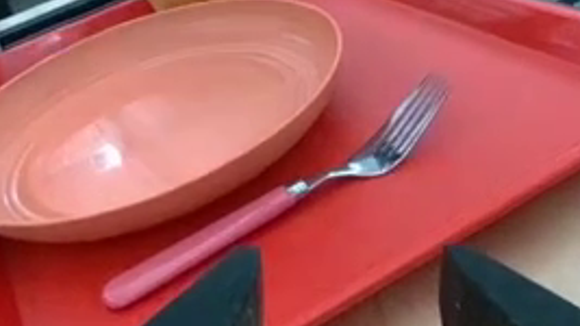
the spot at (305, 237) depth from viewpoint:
318 mm.
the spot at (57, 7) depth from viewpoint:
671 mm.
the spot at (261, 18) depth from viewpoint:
495 mm.
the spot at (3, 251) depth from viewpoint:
368 mm.
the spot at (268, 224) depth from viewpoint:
333 mm.
